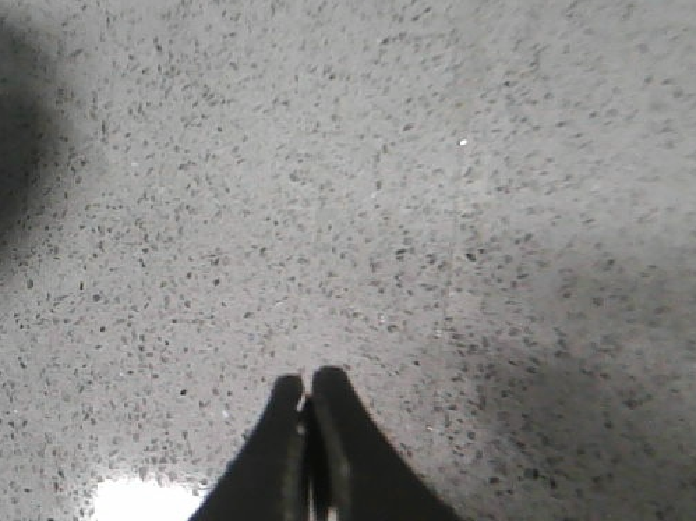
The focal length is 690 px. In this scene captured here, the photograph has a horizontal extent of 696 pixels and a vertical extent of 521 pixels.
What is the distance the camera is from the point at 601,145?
0.223m

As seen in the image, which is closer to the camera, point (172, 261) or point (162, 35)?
point (172, 261)

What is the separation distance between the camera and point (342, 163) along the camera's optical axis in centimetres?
23.4

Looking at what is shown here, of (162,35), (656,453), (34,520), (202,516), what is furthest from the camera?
(162,35)

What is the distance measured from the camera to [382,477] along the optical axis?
8.1 cm

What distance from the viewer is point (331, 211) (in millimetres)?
231

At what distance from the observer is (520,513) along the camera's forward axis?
201mm

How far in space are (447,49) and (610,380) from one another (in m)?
0.120

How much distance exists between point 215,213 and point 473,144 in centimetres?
9.1

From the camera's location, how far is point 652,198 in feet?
0.711

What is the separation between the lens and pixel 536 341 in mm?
211

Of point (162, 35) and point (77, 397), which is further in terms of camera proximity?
point (162, 35)

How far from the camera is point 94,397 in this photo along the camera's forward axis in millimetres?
228

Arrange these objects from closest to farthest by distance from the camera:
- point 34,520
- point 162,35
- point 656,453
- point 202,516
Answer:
point 202,516 < point 656,453 < point 34,520 < point 162,35

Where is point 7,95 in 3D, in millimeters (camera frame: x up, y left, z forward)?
(65, 134, 263)

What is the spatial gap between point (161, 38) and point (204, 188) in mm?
66

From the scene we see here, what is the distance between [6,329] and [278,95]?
0.128m

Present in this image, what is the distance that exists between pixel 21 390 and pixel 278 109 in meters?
0.132

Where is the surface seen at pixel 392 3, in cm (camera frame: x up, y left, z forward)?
(9.3, -1.6, 24.7)

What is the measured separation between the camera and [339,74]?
24.3 centimetres

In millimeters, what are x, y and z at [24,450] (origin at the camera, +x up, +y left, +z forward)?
(-63, 108, 227)

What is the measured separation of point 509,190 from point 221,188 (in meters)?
0.098

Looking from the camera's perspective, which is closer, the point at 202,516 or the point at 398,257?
the point at 202,516
